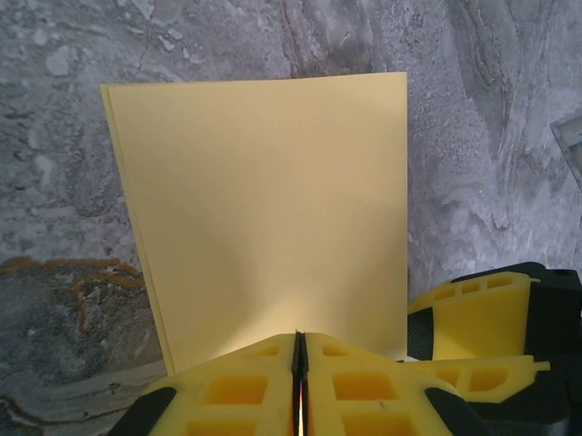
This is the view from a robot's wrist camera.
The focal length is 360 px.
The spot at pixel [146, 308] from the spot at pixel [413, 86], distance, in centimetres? 12.7 centimetres.
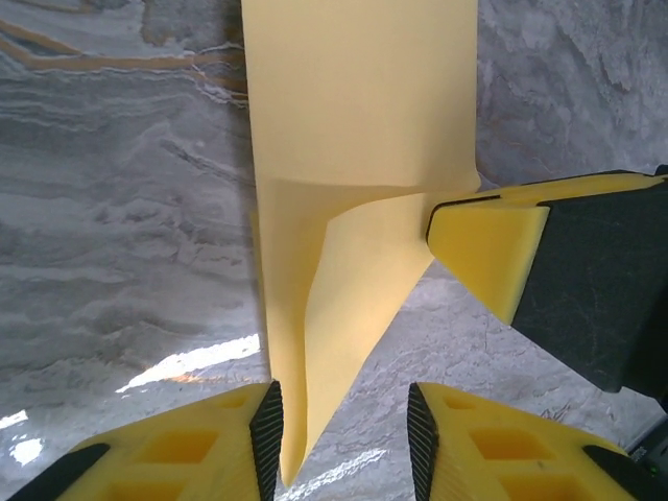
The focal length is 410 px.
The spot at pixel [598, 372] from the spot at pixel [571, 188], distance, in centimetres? 5.3 centimetres.
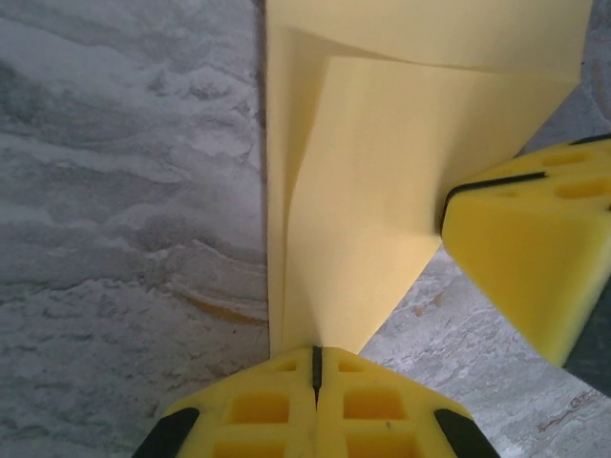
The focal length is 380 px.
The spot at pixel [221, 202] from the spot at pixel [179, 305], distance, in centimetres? 2.2 centimetres.
